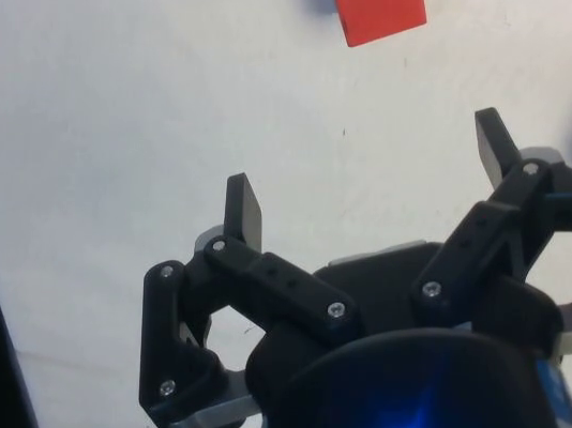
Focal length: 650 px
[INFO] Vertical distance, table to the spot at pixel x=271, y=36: 0.0 centimetres
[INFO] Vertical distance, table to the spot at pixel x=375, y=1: 5.2 centimetres
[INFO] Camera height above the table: 41.7 centimetres
